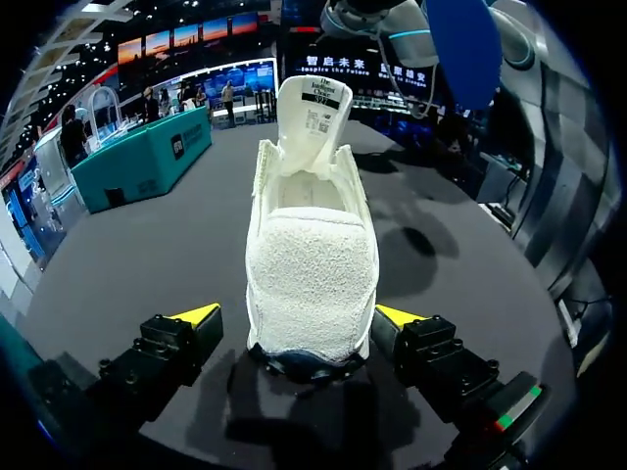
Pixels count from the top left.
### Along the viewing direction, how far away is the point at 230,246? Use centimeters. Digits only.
23

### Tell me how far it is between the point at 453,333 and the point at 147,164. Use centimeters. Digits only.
47

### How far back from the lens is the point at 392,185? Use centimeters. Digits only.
34

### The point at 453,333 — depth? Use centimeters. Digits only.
6

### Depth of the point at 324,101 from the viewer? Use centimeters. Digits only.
16

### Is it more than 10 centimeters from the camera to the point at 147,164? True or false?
True

